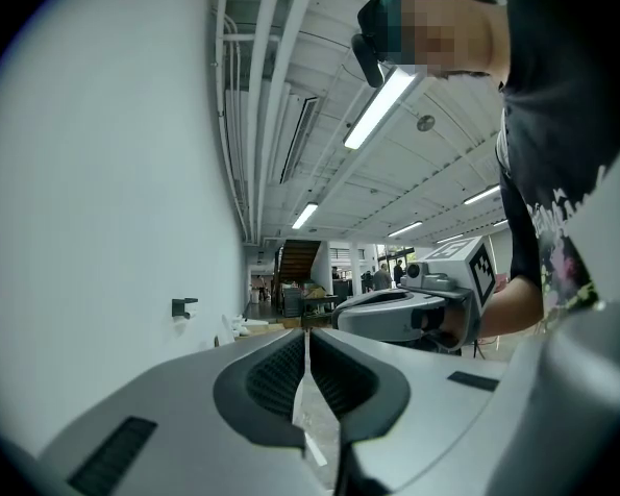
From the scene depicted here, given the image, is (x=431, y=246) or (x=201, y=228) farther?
(x=431, y=246)

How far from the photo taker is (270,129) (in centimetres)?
127.2

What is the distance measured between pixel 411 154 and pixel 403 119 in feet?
2.343

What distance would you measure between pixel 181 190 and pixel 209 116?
0.775 metres

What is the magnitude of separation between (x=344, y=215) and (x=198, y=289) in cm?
367.0

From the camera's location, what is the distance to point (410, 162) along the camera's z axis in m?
2.150

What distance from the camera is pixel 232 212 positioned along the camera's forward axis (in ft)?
8.842

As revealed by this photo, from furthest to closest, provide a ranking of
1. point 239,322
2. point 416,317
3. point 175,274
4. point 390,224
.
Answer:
1. point 390,224
2. point 239,322
3. point 175,274
4. point 416,317

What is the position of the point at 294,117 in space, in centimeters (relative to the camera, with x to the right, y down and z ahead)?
(-14.5, -130.2, 128.8)

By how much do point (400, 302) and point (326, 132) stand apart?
2.197 m

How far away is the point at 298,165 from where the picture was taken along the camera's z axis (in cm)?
228.0

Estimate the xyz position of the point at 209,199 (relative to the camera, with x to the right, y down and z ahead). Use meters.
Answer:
(-0.994, -0.489, 1.362)

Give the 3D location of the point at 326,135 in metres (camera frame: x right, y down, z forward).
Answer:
(0.225, -1.456, 1.781)

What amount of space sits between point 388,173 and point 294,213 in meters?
2.199

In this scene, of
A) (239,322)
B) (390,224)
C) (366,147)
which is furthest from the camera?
(390,224)

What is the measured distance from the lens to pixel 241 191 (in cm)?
237.0

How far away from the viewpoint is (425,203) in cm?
340.5

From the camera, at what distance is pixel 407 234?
506.0cm

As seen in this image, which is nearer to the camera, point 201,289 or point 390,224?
point 201,289

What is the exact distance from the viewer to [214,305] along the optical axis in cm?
152.6

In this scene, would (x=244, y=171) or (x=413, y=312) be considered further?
(x=244, y=171)

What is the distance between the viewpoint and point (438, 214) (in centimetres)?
391.8

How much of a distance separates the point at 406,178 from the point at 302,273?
3918 mm
